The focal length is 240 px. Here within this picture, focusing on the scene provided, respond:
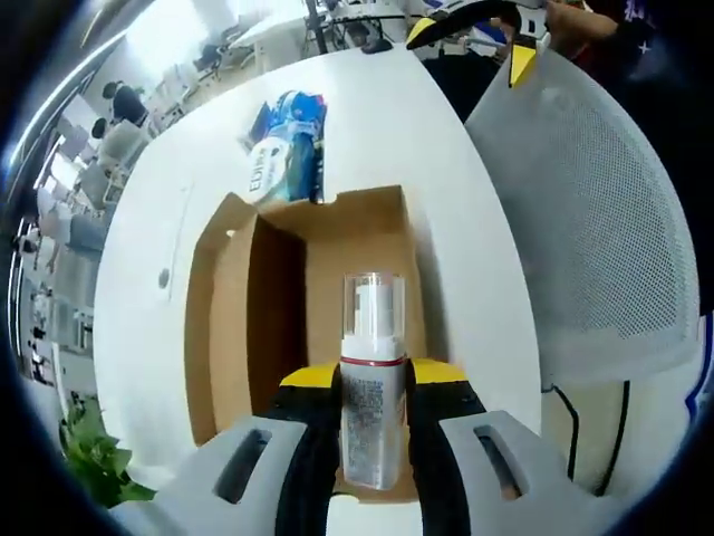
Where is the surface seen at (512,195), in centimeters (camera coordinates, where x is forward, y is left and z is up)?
(28.9, -21.2, 9.1)

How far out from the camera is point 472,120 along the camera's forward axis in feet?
1.088

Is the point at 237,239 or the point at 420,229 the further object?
the point at 420,229

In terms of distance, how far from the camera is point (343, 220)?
10.23 inches

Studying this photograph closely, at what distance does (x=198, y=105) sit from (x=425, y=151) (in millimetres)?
3733

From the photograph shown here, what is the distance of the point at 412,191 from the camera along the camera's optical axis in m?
0.313

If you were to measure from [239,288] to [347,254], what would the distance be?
136 mm

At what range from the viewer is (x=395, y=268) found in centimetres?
27.7

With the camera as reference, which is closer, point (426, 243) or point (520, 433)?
point (520, 433)

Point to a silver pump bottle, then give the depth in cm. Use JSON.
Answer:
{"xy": [373, 409], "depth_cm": 9.1}

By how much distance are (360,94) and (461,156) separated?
264mm

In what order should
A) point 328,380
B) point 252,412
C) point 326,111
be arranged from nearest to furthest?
point 328,380 → point 252,412 → point 326,111

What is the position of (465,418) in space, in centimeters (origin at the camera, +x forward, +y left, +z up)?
(5.6, -3.1, -4.9)

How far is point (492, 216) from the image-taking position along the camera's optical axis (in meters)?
0.284

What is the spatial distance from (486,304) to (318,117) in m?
0.409

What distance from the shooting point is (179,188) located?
0.419 metres

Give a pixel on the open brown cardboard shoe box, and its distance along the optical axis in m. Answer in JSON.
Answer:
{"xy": [316, 285], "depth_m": 0.284}

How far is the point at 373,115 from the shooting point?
382mm

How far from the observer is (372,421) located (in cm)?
8.9
